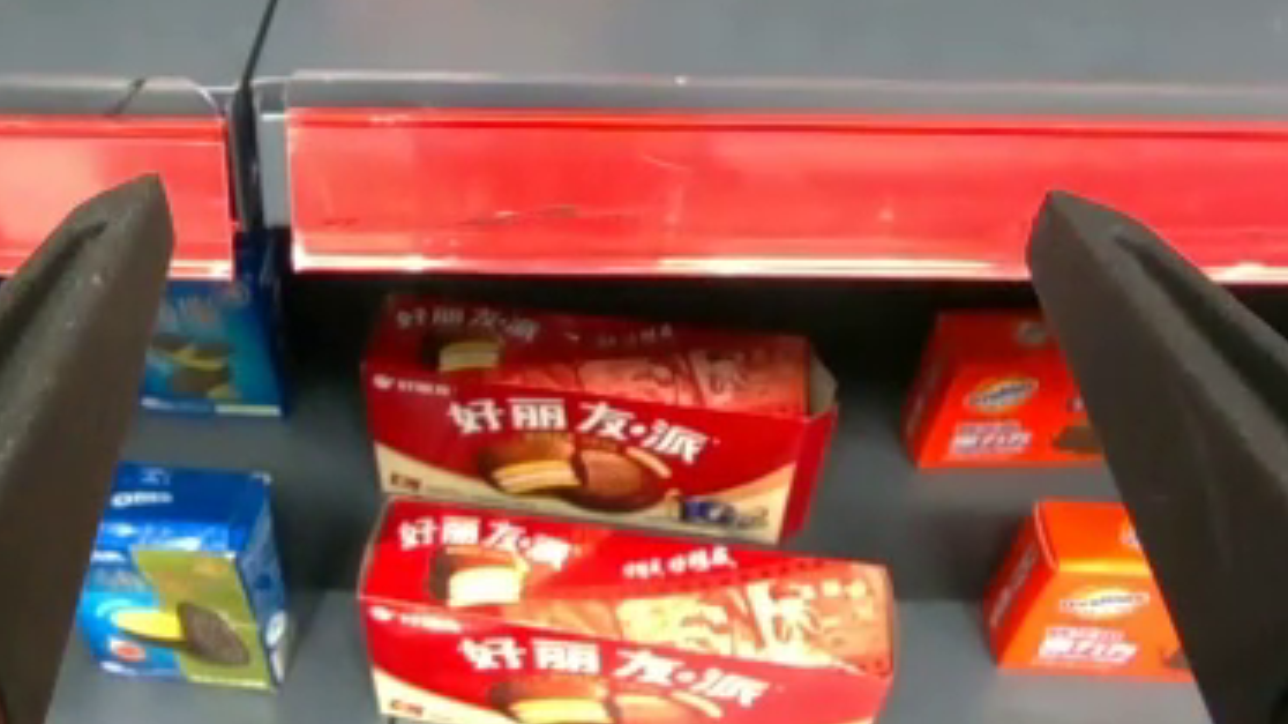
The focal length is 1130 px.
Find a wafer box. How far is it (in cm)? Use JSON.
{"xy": [583, 635], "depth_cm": 49.1}
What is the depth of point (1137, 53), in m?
0.281
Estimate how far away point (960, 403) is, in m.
0.636
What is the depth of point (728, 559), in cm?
50.7
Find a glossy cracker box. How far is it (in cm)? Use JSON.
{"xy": [652, 424], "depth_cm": 58.4}
